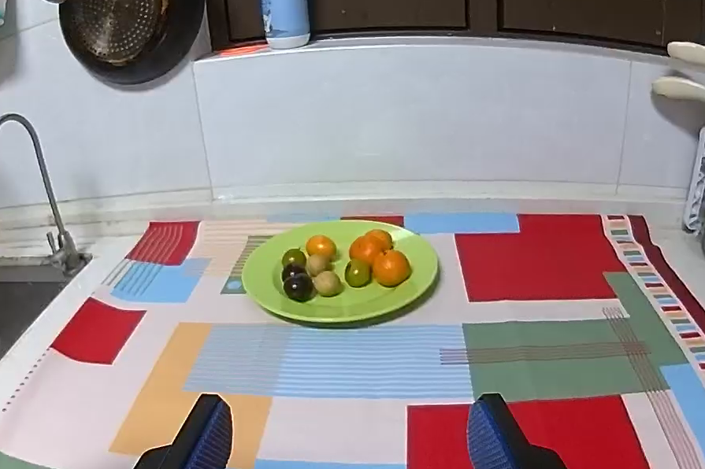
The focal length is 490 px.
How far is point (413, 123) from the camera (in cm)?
60.1
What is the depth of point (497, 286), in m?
0.520
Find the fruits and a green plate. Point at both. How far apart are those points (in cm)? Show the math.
Fruits: pixel (354, 270), depth ≈ 51.9 cm
Green plate: pixel (414, 294), depth ≈ 48.4 cm
Offset in the image plane ≈ 6.5 cm
Depth offset = 51.9 − 48.4 = 3.5 cm
Total distance = √(offset in the image plane² + depth offset²) = √(6.5² + 3.5²) = 7.4 cm
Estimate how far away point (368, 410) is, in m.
0.378
